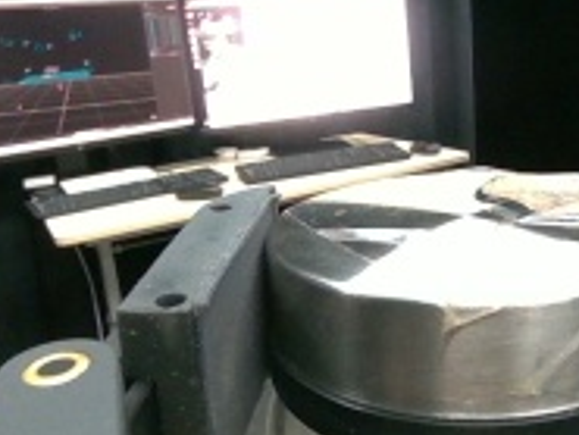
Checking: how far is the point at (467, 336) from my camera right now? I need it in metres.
Roughly 0.07 m
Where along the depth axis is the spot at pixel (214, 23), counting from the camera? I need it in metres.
Roughly 2.06 m
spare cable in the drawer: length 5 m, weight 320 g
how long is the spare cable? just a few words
5 m long
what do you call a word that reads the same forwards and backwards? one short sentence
it's called a palindrome.
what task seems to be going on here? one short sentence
it looks like a gripper is being held up against a round metal object, though the exact task isn't clear.
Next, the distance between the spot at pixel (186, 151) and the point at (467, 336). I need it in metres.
Roughly 2.18 m
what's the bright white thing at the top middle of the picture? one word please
monitor
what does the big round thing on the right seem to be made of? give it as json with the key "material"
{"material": "metal"}
